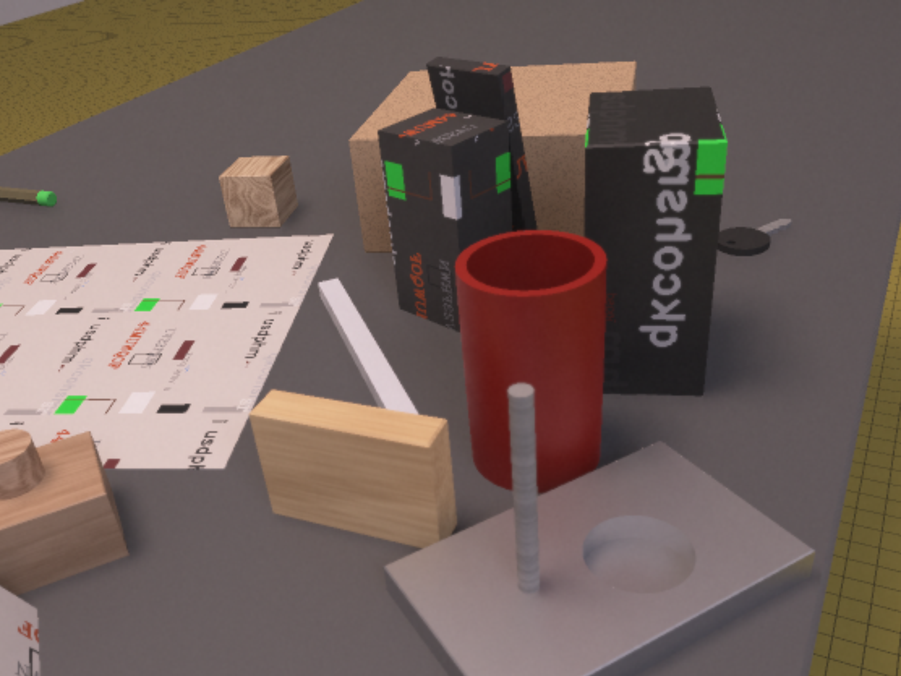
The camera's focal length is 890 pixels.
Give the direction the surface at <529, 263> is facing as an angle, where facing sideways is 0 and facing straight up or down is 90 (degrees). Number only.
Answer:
0
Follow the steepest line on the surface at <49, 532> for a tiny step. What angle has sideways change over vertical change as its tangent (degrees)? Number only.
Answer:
0
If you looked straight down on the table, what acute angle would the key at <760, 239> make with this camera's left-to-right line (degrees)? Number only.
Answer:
53
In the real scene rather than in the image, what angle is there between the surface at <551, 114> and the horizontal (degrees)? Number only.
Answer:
0
